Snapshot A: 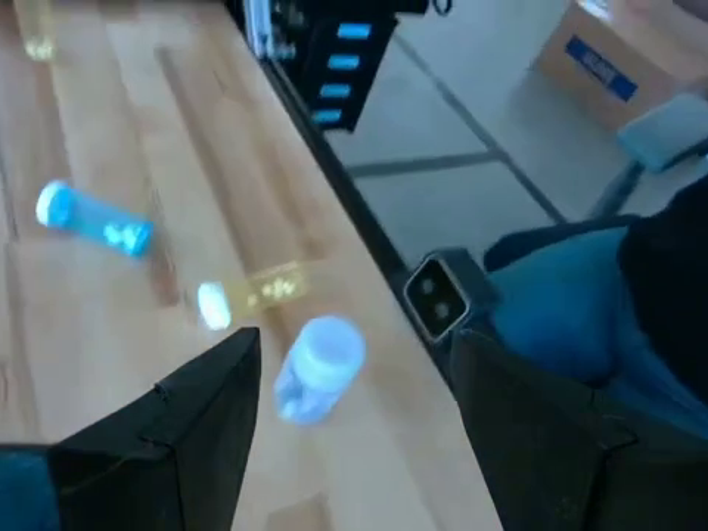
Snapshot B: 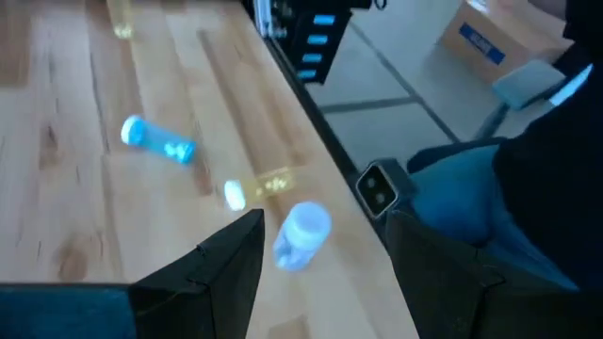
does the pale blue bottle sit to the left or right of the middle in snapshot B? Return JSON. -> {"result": "left"}
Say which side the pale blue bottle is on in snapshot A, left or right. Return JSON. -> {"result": "left"}
